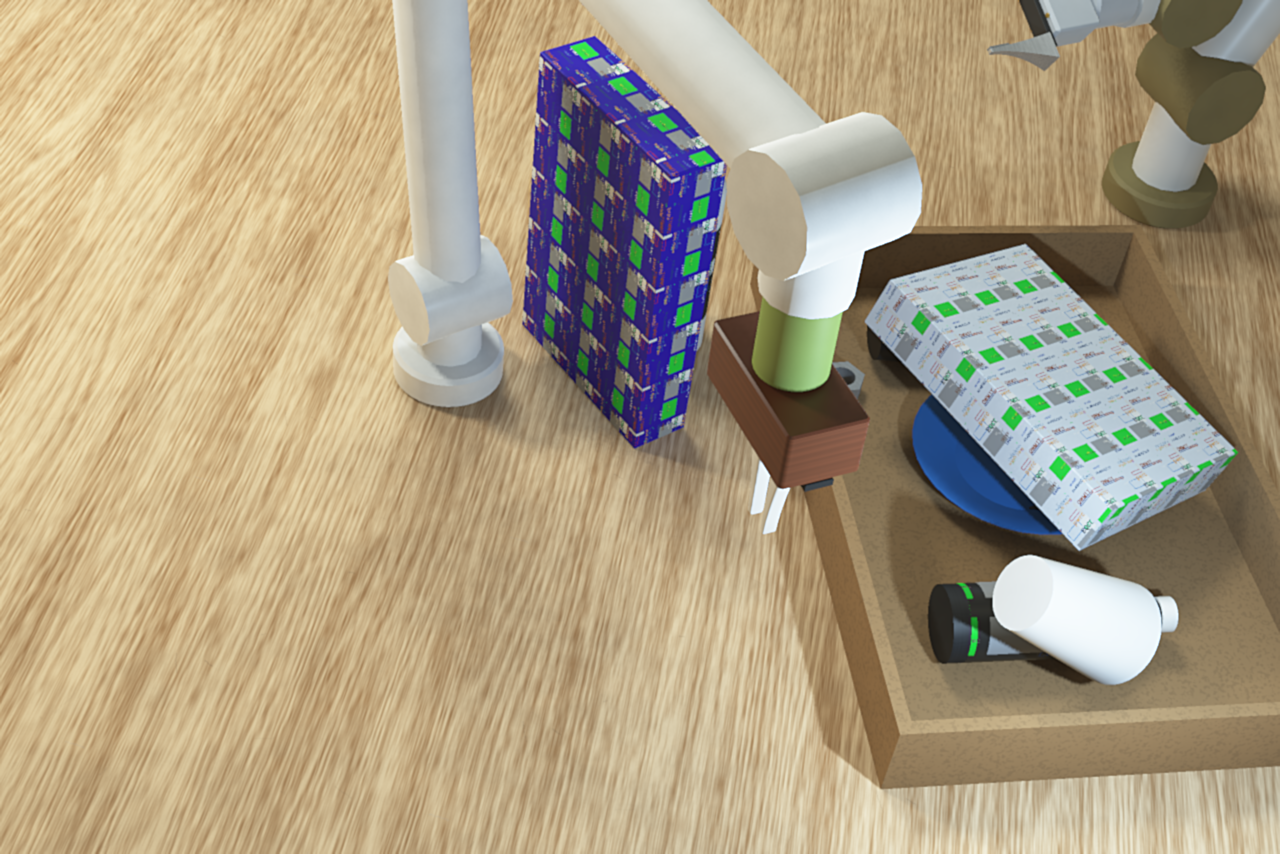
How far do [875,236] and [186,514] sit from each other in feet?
2.383

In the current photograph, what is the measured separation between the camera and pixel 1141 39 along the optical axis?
2.161 metres

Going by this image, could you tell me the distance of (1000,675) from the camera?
1428mm

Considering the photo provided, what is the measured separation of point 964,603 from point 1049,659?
11.0cm

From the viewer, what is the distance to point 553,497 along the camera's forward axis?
1.522m

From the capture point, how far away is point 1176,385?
5.474 ft

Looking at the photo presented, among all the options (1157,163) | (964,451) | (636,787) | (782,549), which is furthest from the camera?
(1157,163)

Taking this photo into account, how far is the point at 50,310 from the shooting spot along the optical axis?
162.6 cm

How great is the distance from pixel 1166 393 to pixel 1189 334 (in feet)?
0.407

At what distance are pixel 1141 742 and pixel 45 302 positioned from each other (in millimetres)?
1066

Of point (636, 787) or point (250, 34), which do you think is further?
point (250, 34)

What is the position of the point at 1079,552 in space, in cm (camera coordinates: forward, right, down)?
(153.3, 39.3, 11.2)

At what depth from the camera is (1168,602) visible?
143.8cm

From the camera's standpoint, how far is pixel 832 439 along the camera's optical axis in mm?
1078

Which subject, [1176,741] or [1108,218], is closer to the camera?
[1176,741]

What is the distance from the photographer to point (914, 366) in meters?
1.516

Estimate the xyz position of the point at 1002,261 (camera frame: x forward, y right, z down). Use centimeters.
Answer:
(160.6, 33.9, -15.5)
